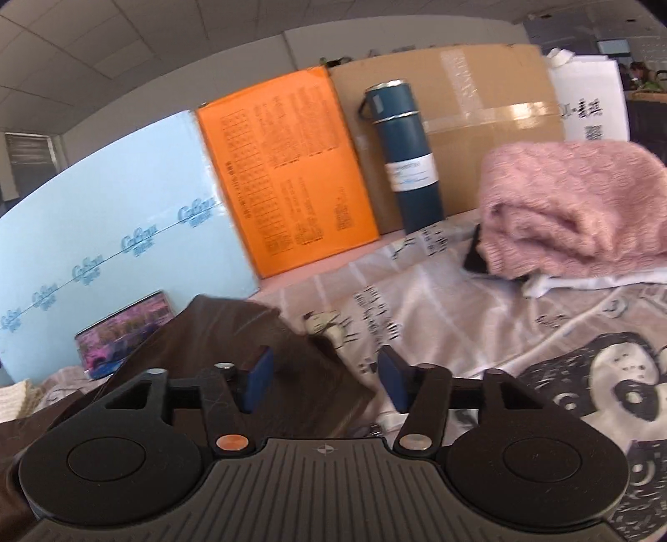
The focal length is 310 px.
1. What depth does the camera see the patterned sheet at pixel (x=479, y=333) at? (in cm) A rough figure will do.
20 centimeters
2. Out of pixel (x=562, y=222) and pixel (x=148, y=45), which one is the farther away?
pixel (x=148, y=45)
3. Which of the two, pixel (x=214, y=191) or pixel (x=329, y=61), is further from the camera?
pixel (x=329, y=61)
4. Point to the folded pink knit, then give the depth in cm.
(x=571, y=208), 17 centimeters
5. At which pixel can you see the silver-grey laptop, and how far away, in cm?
not in frame
